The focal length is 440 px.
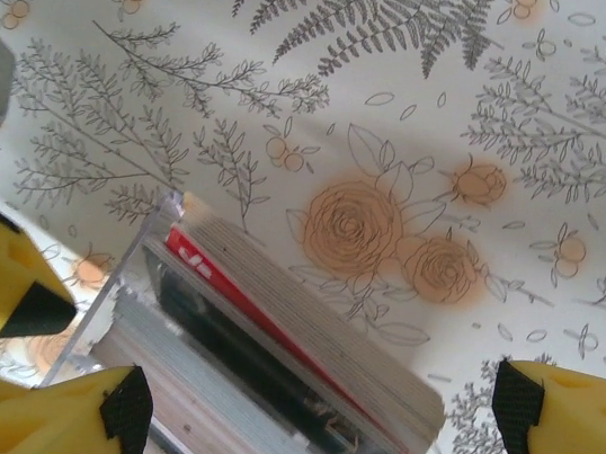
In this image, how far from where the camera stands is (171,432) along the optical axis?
0.12 metres

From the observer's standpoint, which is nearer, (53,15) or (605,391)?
(605,391)

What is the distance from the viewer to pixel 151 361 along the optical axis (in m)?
0.12

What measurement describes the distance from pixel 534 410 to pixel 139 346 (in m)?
0.10

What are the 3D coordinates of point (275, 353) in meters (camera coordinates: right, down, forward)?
(-0.007, 0.032, 0.112)

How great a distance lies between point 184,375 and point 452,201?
0.404 feet

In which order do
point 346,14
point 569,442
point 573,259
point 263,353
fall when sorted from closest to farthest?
1. point 569,442
2. point 263,353
3. point 573,259
4. point 346,14

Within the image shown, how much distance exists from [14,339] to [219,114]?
0.460ft

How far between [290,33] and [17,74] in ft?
0.45

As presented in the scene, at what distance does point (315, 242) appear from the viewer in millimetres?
189

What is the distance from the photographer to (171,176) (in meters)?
0.20

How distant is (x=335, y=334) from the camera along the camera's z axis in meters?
0.11

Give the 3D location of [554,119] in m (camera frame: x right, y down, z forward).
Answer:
(0.105, -0.045, 0.178)

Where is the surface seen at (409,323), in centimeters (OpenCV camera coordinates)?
(4.4, 4.0, 18.1)

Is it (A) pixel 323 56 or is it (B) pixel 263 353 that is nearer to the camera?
(B) pixel 263 353

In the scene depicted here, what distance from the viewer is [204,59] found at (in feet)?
0.67

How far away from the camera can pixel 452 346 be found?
177mm

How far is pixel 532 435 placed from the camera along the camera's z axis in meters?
0.08

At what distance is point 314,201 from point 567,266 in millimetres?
106

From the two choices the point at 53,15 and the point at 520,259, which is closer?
the point at 520,259

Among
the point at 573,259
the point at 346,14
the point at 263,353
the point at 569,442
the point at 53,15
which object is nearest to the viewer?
the point at 569,442

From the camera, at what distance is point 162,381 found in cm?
12.3

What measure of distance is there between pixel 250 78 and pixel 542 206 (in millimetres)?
137
